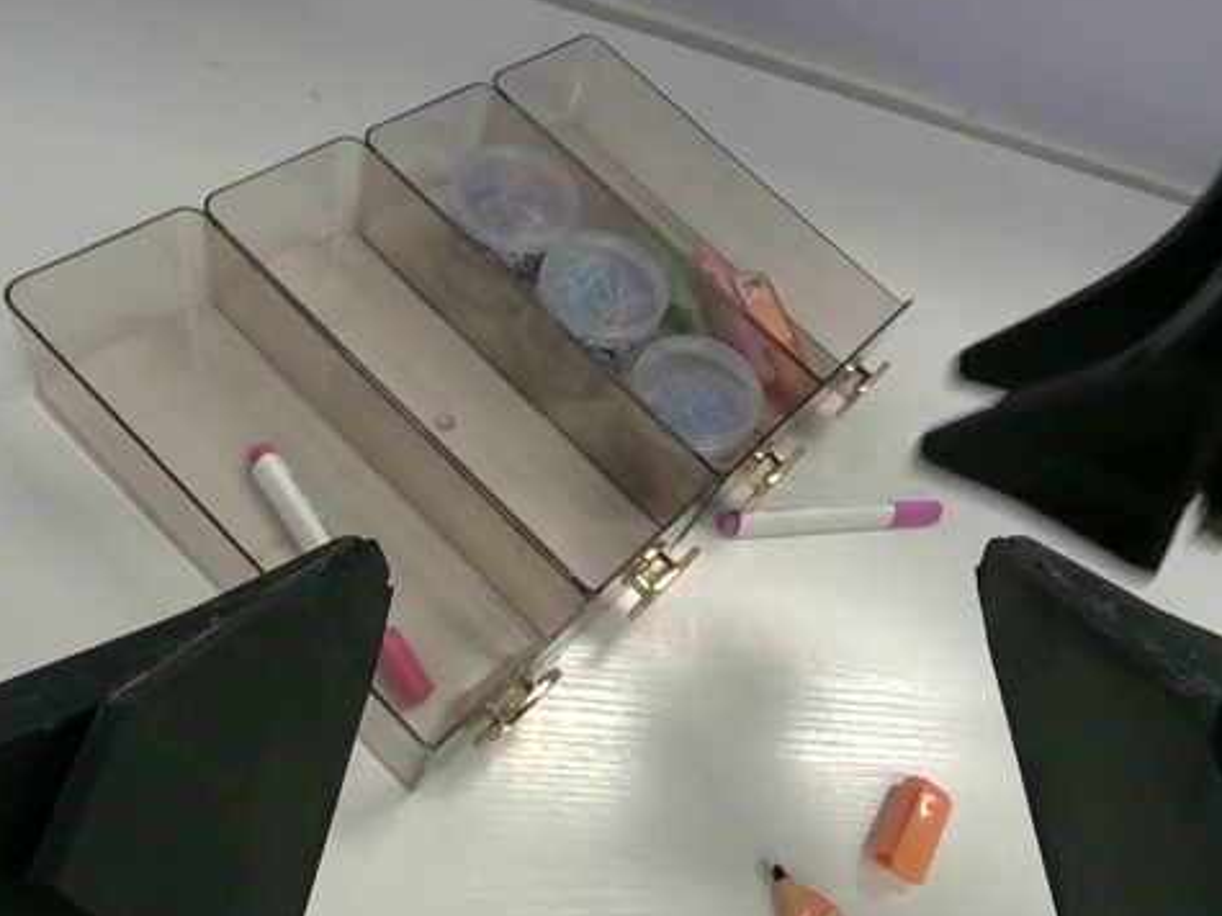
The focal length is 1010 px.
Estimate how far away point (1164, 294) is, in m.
0.32
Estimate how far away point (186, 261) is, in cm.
40.8
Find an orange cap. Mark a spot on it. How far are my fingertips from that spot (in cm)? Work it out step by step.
Where the fingertips would meet: pixel (680, 556), depth ~ 14.9 cm
Orange cap: pixel (914, 811), depth ~ 42.2 cm
Forward = object depth - fingertip depth = 42.2 - 14.9 = 27.3 cm
Right of the fingertips ~ 8.8 cm
Down from the fingertips ~ 13.7 cm
Distance = sqrt(forward**2 + right**2 + down**2) = sqrt(27.3**2 + 8.8**2 + 13.7**2) = 31.8 cm
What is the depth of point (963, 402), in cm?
57.6
